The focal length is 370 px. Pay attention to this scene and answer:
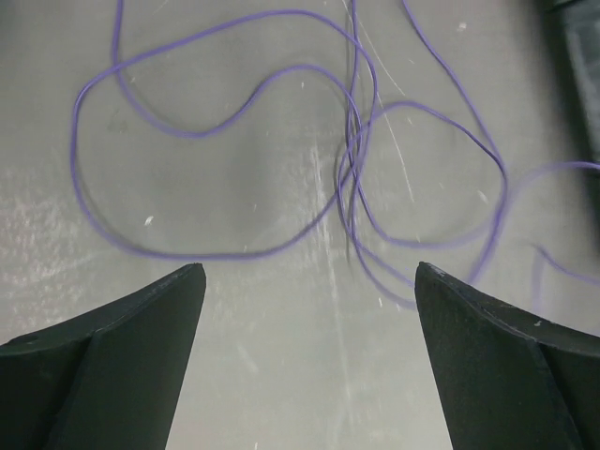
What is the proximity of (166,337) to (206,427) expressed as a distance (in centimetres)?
18.4

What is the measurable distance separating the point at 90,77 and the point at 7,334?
0.155m

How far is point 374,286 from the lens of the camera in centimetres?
26.9

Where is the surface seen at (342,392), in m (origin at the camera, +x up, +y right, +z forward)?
(-0.129, 0.029, 0.282)

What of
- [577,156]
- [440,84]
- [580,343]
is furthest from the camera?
[577,156]

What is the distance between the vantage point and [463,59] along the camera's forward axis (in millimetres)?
250

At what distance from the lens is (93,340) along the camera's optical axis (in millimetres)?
75

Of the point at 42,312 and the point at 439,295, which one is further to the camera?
the point at 42,312

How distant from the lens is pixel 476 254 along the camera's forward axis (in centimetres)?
28.8

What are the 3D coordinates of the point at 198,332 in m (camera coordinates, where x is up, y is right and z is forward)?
(-0.070, -0.070, 0.241)

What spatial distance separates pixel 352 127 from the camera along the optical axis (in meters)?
0.239

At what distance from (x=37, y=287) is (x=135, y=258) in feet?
0.182

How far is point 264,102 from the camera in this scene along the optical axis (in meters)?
0.221

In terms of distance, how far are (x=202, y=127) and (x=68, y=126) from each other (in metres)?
0.070

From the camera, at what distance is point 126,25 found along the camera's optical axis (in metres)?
0.194

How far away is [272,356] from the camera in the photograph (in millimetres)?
259

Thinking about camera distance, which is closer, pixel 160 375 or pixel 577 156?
pixel 160 375
